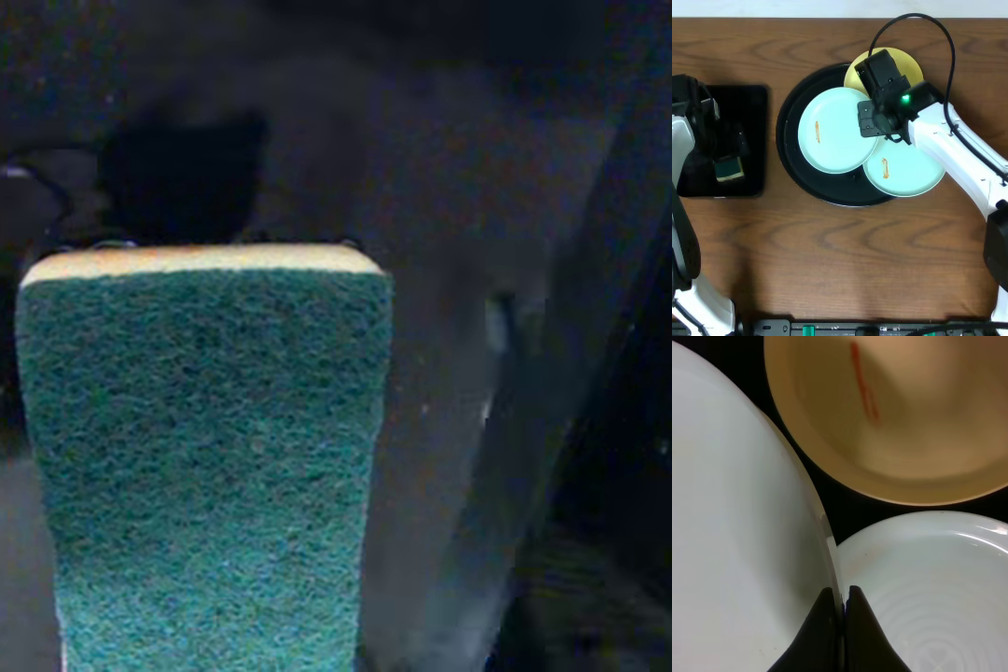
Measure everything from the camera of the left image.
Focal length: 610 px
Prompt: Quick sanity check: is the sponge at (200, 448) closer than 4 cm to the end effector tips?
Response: yes

